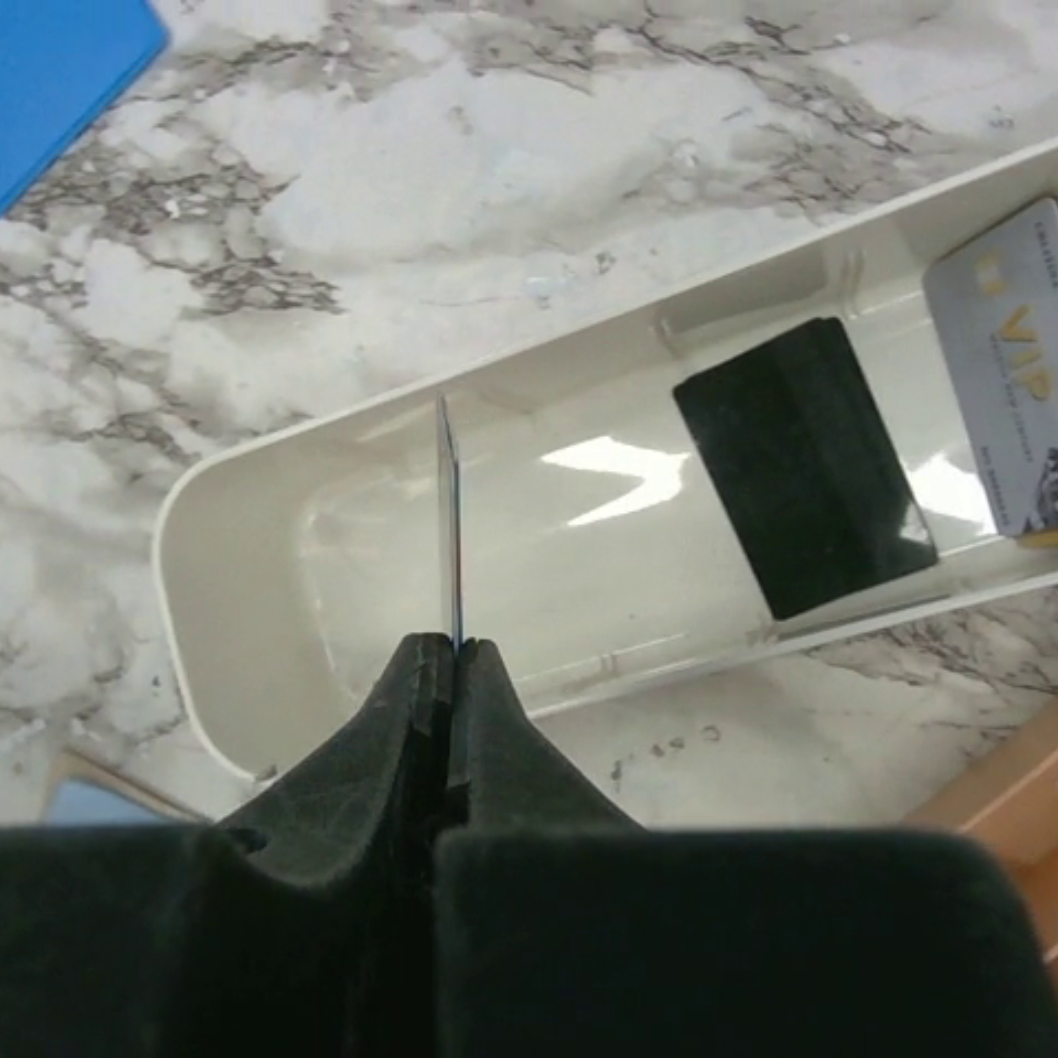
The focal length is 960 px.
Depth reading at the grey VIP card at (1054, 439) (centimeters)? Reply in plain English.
That's 26.2 cm.
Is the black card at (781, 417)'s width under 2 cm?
no
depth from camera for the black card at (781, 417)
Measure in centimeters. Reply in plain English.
Roughly 31.1 cm.
